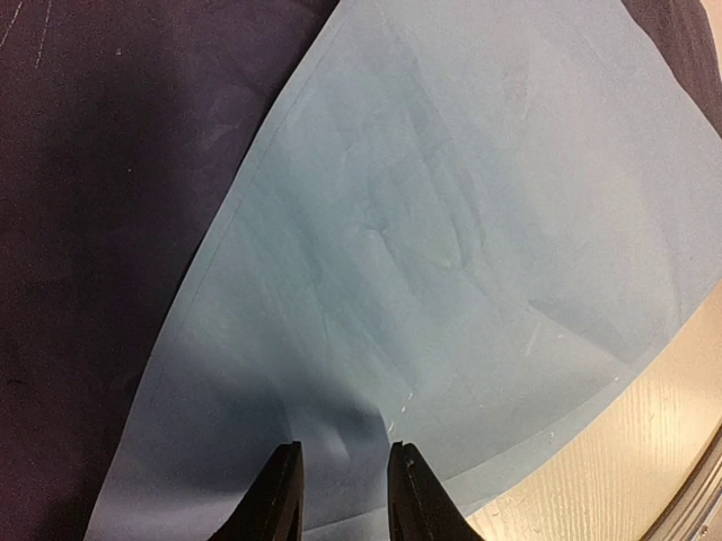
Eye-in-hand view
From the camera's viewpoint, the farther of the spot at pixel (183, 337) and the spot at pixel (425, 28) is the spot at pixel (425, 28).
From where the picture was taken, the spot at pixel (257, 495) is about seven centimetres away.
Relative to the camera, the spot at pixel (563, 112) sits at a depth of twelve centimetres.
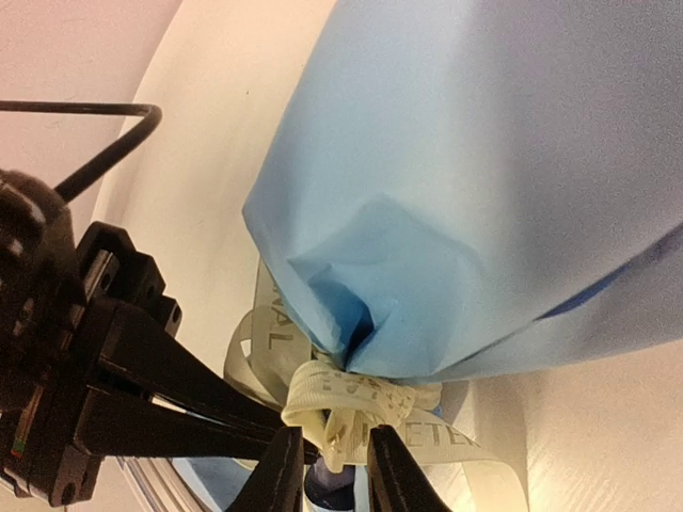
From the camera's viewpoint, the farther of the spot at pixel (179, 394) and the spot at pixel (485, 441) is the spot at pixel (485, 441).
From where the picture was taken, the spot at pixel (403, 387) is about twelve centimetres away.
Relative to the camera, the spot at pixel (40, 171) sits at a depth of forty-five centimetres.
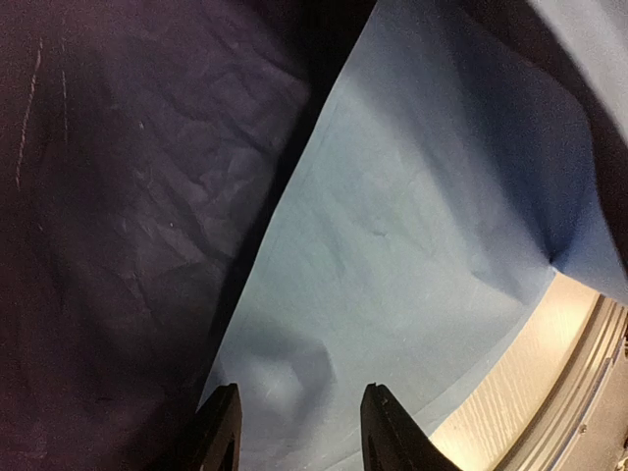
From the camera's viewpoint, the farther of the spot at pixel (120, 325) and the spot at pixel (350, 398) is the spot at pixel (350, 398).
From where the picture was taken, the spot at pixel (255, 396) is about eleven centimetres away.
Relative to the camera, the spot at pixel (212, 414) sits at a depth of seven centimetres.
